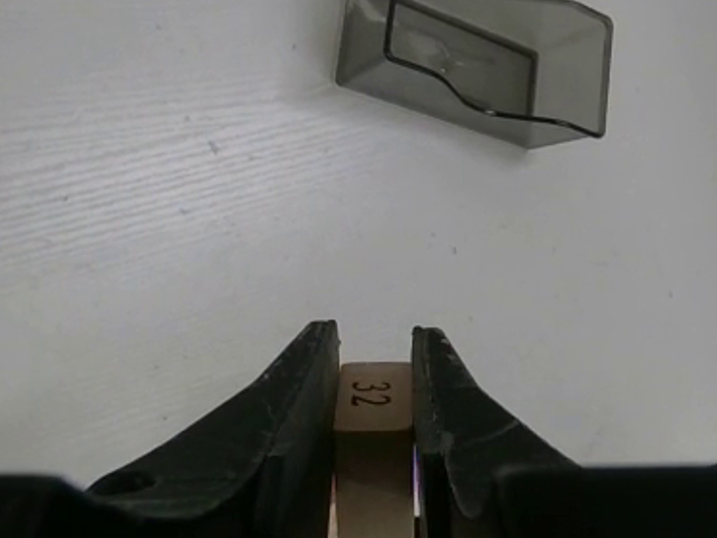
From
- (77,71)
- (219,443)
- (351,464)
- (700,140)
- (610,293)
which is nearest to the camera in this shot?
(219,443)

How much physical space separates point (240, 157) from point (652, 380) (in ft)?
1.15

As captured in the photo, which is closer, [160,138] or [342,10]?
[160,138]

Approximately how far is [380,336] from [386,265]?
0.04 metres

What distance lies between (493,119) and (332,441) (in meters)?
0.36

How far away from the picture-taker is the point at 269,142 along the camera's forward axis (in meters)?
0.41

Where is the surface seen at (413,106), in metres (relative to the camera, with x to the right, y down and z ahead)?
(0.033, -0.099, 0.452)

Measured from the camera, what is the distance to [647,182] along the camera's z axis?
0.56m

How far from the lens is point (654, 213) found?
0.56 metres

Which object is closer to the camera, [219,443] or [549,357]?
[219,443]

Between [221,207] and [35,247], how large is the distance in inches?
3.63

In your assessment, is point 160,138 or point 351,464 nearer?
point 351,464

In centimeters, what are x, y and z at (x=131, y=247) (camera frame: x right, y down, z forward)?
(-11.2, -1.0, 37.6)

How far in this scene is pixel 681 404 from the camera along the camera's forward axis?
567 mm

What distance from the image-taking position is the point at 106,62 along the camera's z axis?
1.227 feet

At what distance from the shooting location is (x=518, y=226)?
1.627 feet

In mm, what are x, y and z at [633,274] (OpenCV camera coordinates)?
(205, 4, 548)

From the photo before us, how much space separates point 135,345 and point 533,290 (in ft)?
0.85

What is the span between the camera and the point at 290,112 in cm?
42.0

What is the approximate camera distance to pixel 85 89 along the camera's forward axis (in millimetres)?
369

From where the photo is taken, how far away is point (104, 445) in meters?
0.37

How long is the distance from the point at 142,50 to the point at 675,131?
410mm

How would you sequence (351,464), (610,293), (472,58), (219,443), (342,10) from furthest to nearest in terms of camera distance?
(610,293) > (472,58) > (342,10) > (351,464) > (219,443)
